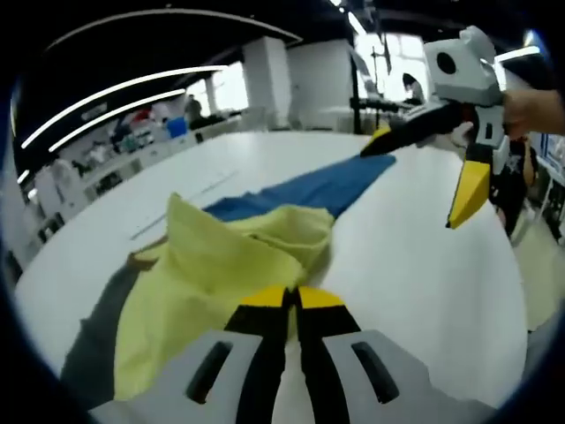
[request] Camera-to-white tabletop @ [415, 255] range?
[reply] around 16.4 cm
[request] The yellow garment @ [221, 265] is how far from the camera?
[reply] around 13.5 cm
[request] Say the depth of the point at [347, 79].
[reply] around 344.7 cm
[request] Let me know the depth of the point at [425, 251].
[reply] around 16.5 cm
[request] What is the depth value of the point at [306, 221]?
[reply] around 17.3 cm
[request] Tell me the distance from the viewpoint to the point at [162, 82].
[reply] around 372.7 cm
[request] From the camera, how far is the point at [403, 193]?
[reply] around 27.1 cm
[request] what's the real distance the yellow garment @ [221, 265] to the point at [403, 193]
[reply] around 28.5 cm
